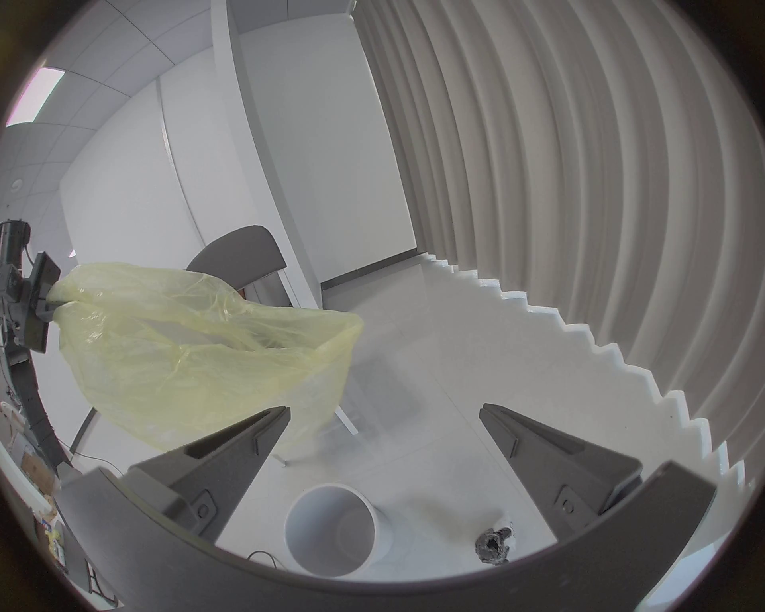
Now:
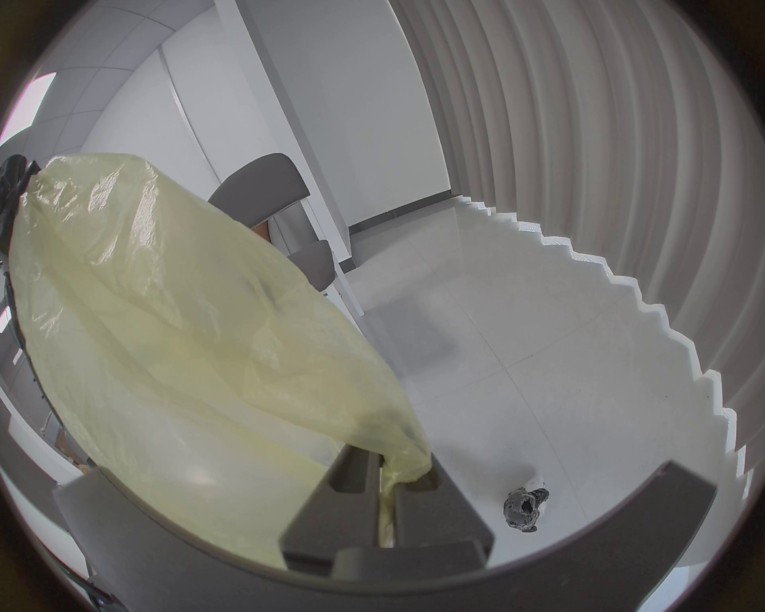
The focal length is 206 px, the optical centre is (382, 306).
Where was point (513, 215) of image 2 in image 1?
[474, 272]
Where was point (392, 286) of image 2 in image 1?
[363, 345]
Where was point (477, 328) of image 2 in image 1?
[442, 386]
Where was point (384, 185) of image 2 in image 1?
[355, 244]
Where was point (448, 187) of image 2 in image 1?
[414, 245]
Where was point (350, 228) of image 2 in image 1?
[322, 284]
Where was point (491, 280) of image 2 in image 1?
[453, 338]
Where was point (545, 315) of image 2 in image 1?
[504, 369]
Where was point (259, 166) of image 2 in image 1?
[240, 237]
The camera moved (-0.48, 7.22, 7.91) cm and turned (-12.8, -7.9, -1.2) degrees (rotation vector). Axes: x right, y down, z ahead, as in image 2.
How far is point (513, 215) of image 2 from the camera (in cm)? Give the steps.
Match in image 1: (474, 272)
Lens distortion: too large to triangulate
Depth by eye ≈ 130.2 cm
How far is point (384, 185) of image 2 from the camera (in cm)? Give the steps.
Match in image 1: (355, 244)
Lens distortion: too large to triangulate
Depth by eye ≈ 179.7 cm
